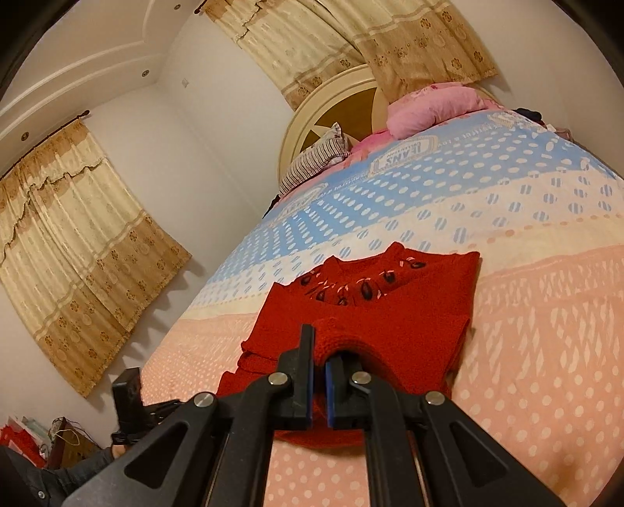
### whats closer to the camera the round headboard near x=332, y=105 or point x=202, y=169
That would be the round headboard near x=332, y=105.

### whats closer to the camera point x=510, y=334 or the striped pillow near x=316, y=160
That would be point x=510, y=334.

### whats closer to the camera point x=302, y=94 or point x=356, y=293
That would be point x=356, y=293.

